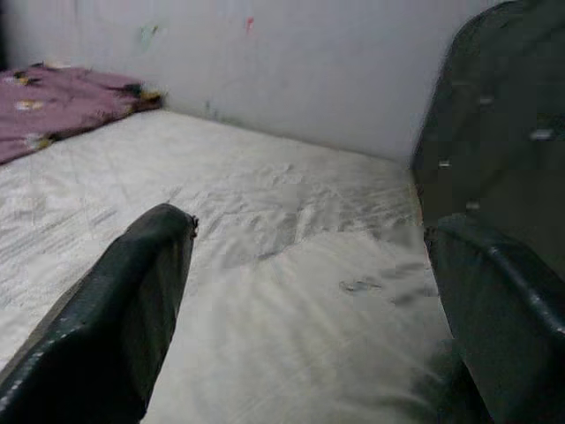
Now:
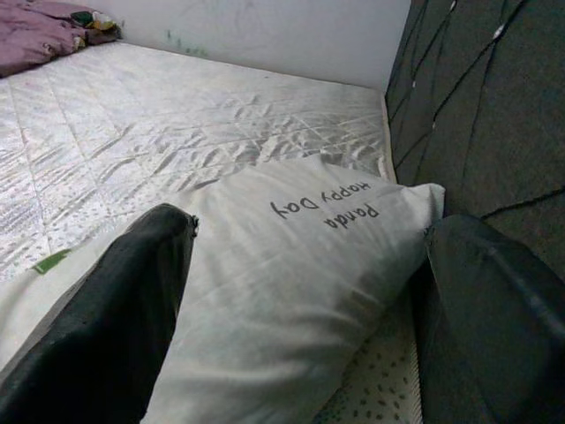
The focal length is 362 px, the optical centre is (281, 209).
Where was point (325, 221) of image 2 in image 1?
[392, 301]
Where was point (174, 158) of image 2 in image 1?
[220, 223]
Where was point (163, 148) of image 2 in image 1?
[209, 213]
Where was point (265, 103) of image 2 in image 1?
[299, 172]
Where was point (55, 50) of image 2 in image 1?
[107, 117]
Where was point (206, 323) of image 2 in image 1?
[302, 403]
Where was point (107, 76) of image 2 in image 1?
[153, 141]
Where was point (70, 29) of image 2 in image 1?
[121, 98]
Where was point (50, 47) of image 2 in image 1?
[104, 113]
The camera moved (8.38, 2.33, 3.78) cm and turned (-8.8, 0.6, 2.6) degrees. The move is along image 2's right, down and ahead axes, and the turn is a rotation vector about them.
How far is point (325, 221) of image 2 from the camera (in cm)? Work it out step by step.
Same point in image 1: (392, 301)
Lens distortion: small
Without the rotation = (392, 301) rotated by (8.8, -0.6, -2.6) degrees = (388, 239)
Parallax in x = 388 - 325 = 63 px
Pixels from centre = 388 - 281 = 107 px
Depth = (focal length * move right - pixels from centre * move ahead) / parallax = (362 * 8.38 - 107 * 3.78) / 63 = (3033.56 - 404.46) / 63 = 2629.1 / 63 = 41.7 cm
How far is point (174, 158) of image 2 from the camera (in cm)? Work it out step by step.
Same point in image 1: (220, 223)
Lens distortion: small
Without the rotation = (220, 223) rotated by (8.8, -0.6, -2.6) degrees = (215, 170)
Parallax in x = 215 - 174 = 41 px
Pixels from centre = 215 - 281 = -66 px
Depth = (focal length * move right - pixels from centre * move ahead) / parallax = (362 * 8.38 - (-66) * 3.78) / 41 = (3033.56 - (-249.48)) / 41 = 3283.04 / 41 = 80.1 cm
